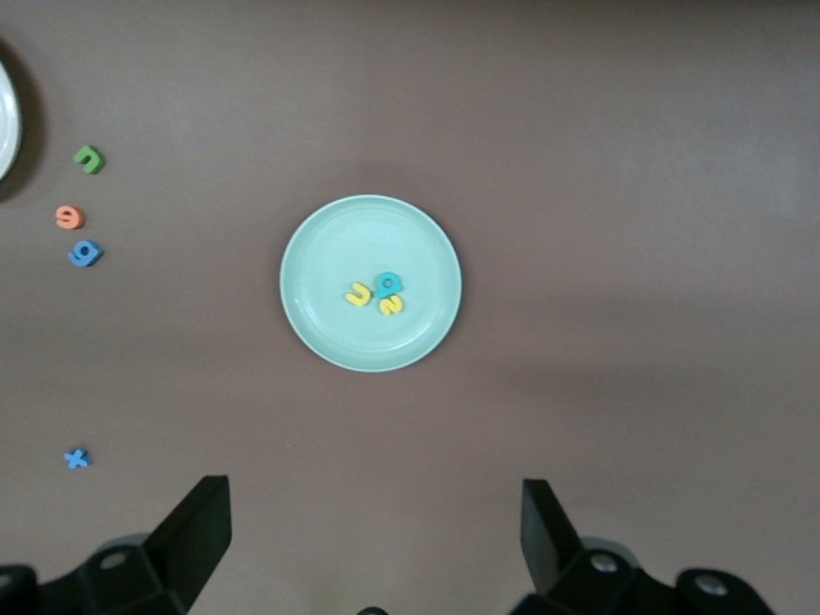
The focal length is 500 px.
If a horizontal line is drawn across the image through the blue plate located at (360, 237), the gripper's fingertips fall below it.
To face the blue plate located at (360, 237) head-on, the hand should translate 1.7 in to the left and 3.7 in up.
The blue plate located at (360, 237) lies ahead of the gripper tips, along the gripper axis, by 15.8 in.
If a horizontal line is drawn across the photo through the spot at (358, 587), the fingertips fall above it.
